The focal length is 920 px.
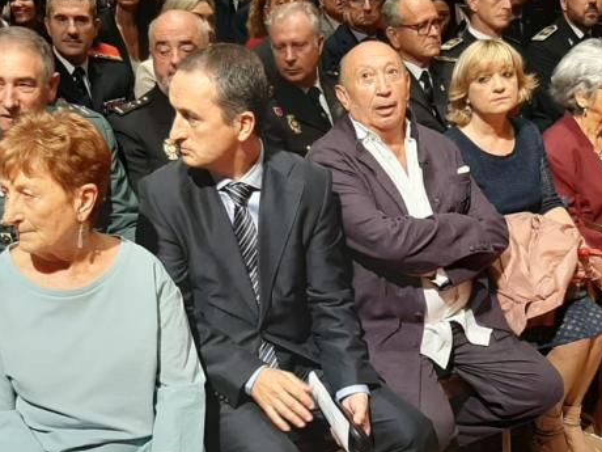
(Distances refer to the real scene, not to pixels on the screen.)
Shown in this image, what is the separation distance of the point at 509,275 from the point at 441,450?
30.4 inches

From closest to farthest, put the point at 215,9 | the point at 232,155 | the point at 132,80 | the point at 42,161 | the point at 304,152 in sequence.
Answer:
the point at 42,161, the point at 232,155, the point at 304,152, the point at 132,80, the point at 215,9

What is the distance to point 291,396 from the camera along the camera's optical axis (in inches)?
100

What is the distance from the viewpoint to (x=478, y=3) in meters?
4.86

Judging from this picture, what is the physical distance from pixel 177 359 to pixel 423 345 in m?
1.04

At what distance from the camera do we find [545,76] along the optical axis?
5018 millimetres

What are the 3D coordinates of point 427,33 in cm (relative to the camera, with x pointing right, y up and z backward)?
(60, 92, -447)

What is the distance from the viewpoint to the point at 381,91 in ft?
10.2

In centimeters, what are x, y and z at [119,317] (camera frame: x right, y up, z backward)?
(-45, -23, -228)

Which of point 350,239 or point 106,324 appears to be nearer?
point 106,324

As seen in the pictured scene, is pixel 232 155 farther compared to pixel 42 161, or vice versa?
pixel 232 155

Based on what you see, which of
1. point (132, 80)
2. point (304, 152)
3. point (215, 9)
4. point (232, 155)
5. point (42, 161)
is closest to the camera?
point (42, 161)

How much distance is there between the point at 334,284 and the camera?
279cm

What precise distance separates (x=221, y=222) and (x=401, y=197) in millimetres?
736

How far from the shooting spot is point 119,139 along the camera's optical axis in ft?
12.0

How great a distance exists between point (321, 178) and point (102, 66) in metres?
2.30

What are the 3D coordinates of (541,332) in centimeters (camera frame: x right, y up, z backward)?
(90, -40, -344)

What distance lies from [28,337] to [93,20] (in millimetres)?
2603

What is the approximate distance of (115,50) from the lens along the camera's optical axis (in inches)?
209

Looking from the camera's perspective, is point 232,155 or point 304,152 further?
point 304,152

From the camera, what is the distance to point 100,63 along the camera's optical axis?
15.5 ft

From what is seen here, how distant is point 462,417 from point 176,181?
1.30 meters

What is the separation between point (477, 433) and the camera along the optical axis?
10.4ft
